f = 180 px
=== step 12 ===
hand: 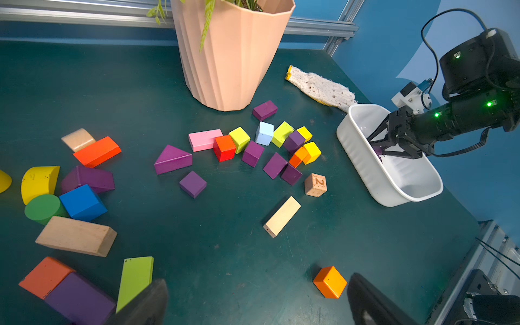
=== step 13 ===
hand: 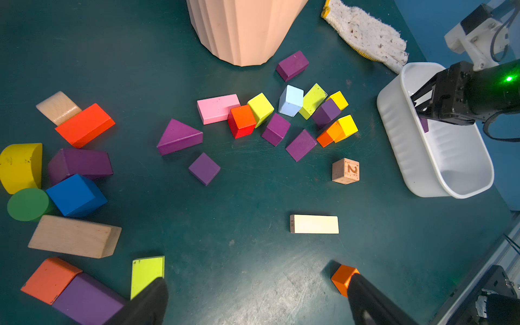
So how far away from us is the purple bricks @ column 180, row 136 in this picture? Approximately 22.4 cm.
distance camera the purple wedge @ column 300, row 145 I'd say 28.6 cm.
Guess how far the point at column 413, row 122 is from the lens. About 31.1 cm from the camera.
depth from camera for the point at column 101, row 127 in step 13 I'd say 21.7 cm.
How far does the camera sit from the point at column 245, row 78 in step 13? That's 30.1 cm.
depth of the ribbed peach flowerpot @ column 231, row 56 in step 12 I'd estimate 28.2 cm.
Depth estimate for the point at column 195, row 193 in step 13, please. That's 24.2 cm.
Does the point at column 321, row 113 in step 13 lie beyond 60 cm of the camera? nope
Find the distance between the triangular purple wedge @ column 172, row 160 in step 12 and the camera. Maybe 27.8 cm.
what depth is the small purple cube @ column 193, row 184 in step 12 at Estimated at 28.1 cm.
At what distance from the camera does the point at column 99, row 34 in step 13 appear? I'd say 24.9 cm.
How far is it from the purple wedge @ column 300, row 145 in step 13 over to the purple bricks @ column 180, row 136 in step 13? Approximately 17.5 cm.
